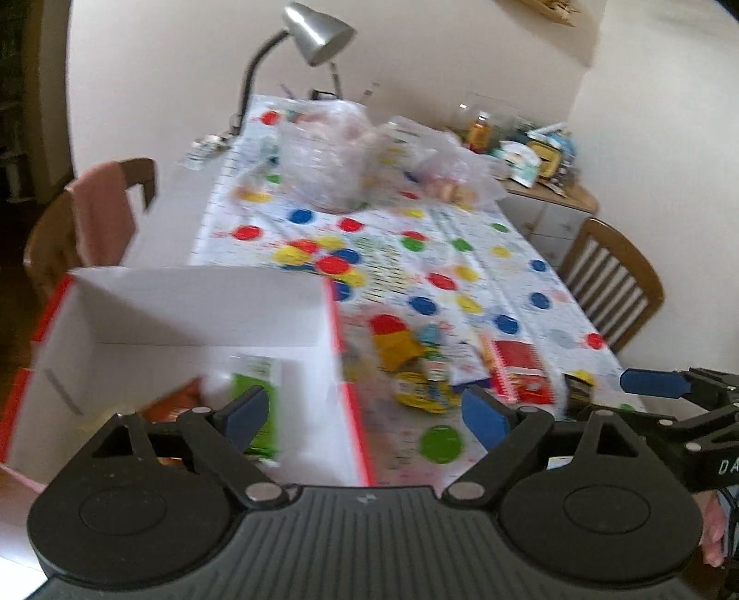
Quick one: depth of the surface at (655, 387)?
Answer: 17.7 centimeters
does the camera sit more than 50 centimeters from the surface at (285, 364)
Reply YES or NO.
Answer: NO
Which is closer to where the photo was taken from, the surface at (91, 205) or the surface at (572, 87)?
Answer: The surface at (91, 205)
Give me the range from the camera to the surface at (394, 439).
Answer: 33.2 centimeters
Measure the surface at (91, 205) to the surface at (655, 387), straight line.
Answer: 90.6 centimeters
